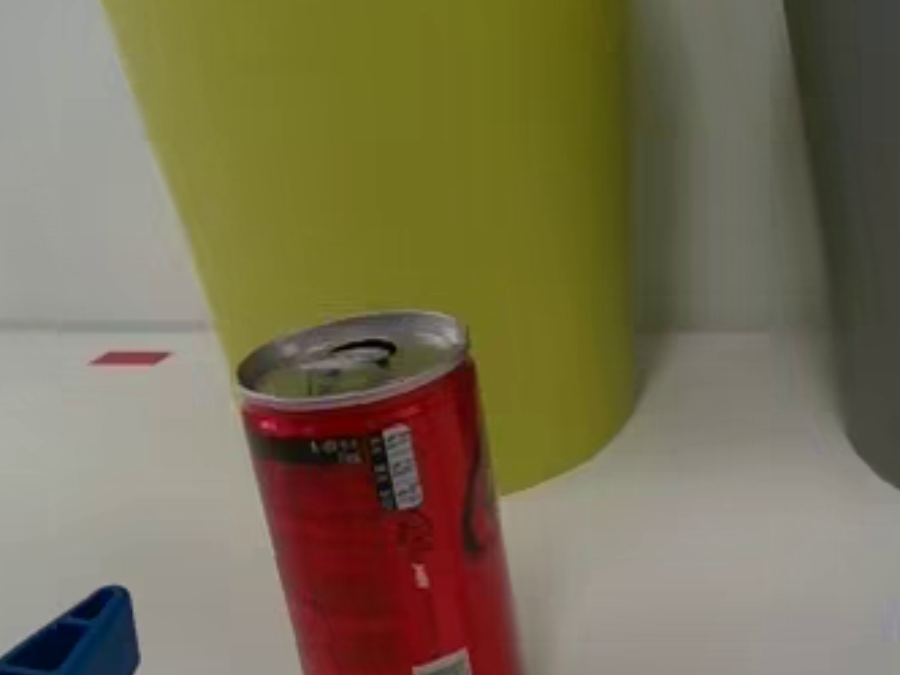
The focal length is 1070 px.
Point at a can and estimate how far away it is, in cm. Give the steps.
Pixel: (372, 473)
Edge pixels: (284, 578), (499, 535)
Span in pixels = √((499 − 284)² + (578 − 535)²) = 219 px
Actual span ≈ 4.8 cm
Distance from the camera = focal length × actual span ÷ span in pixels = 1070 × 4.8 ÷ 219 = 23.5 cm
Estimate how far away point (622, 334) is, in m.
0.414
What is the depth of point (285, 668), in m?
0.301
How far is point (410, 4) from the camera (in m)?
0.313
